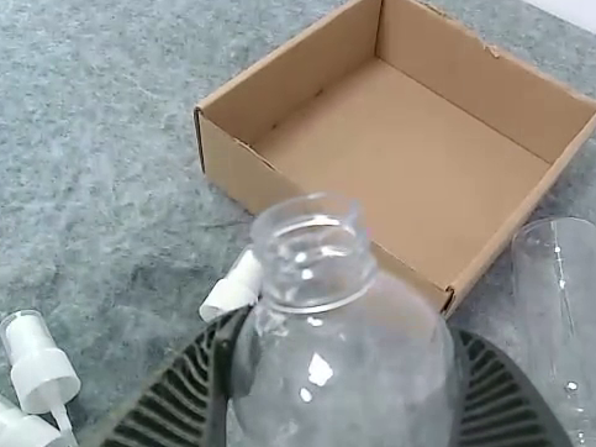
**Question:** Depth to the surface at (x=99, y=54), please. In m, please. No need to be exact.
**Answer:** ~0.39 m

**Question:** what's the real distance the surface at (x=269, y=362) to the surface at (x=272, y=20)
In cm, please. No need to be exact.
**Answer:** ~37 cm

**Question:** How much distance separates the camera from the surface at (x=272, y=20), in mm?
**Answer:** ~429 mm

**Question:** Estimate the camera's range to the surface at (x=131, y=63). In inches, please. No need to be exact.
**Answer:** ~15 in

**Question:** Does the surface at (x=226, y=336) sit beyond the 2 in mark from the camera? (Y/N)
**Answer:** Y

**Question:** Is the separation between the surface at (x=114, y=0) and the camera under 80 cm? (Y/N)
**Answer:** Y

